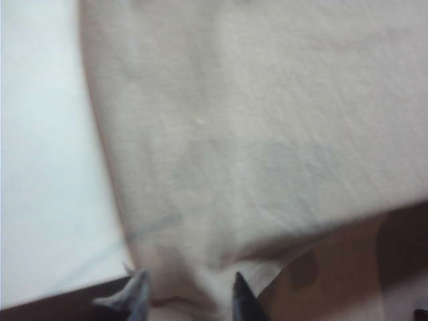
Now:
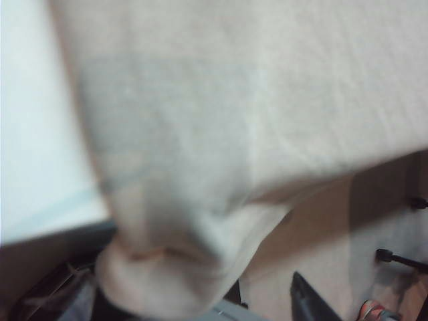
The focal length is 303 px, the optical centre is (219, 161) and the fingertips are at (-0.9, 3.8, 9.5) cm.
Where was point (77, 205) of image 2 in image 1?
[108, 258]
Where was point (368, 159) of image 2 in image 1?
[339, 221]
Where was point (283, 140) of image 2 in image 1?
[262, 211]
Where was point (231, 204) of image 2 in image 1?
[222, 261]
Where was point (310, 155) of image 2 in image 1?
[286, 220]
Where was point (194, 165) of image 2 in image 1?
[193, 233]
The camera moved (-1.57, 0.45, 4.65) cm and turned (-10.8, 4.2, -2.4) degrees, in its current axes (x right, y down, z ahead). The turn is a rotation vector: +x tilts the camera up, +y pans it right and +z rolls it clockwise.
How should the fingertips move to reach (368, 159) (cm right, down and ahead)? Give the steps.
In image 1: (339, 221)
Lens distortion: small
Corrected for the turn = (339, 221) rotated by (10.8, -4.2, 2.4) degrees = (311, 167)
Disparity in x = 311 - 368 = -57 px
Pixels from centre = 311 - 219 = 92 px
Depth = (focal length · move right - pixels from centre · move ahead) / disparity = (303 · (-1.57) - 92 · 4.65) / (-57) = (-475.71 - 427.8) / (-57) = -903.51 / (-57) = 15.9 cm
Right of the camera = (x - centre x) · depth / focal length = (368 - 219) · 15.9 / 303 = 7.8 cm
Down from the camera = (y - centre y) · depth / focal length = (159 - 161) · 15.9 / 303 = -0.1 cm
From the fingertips = (right, down, depth) - fingertips = (7.8, -0.1, 15.9) - (-0.9, 3.8, 9.5) = (8.7, -3.9, 6.4) cm
Is that point where the fingertips would close? no
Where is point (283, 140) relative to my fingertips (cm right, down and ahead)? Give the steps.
In image 1: (262, 211)
Lens distortion: small
Corrected for the turn = (262, 211) rotated by (10.8, -4.2, 2.4) degrees = (238, 155)
Disparity in x = 238 - 283 = -45 px
Pixels from centre = 238 - 219 = 19 px
Depth = (focal length · move right - pixels from centre · move ahead) / disparity = (303 · (-1.57) - 19 · 4.65) / (-45) = (-475.71 - 88.35) / (-45) = -564.06 / (-45) = 12.5 cm
Right of the camera = (x - centre x) · depth / focal length = (283 - 219) · 12.5 / 303 = 2.6 cm
Down from the camera = (y - centre y) · depth / focal length = (140 - 161) · 12.5 / 303 = -0.9 cm
From the fingertips = (right, down, depth) - fingertips = (2.6, -0.9, 12.5) - (-0.9, 3.8, 9.5) = (3.5, -4.7, 3.0) cm
Is that point where the fingertips would close? no
